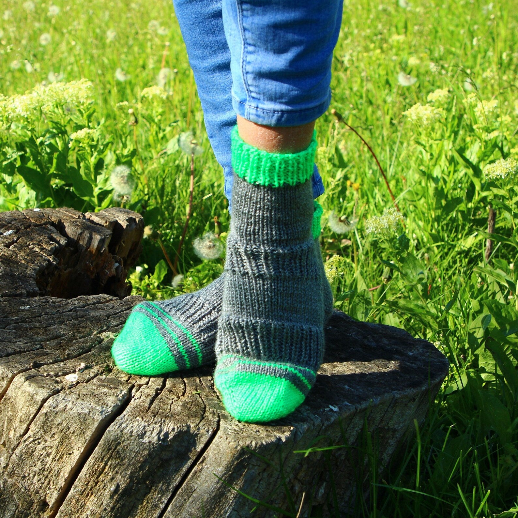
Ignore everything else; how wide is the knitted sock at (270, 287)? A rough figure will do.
It's about 110 mm across.
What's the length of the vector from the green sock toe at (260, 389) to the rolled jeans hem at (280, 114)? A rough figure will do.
Looks like 298 mm.
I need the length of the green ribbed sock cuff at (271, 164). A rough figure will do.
About 86 mm.
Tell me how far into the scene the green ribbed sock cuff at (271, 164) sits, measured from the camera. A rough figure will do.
924 mm, roughly.
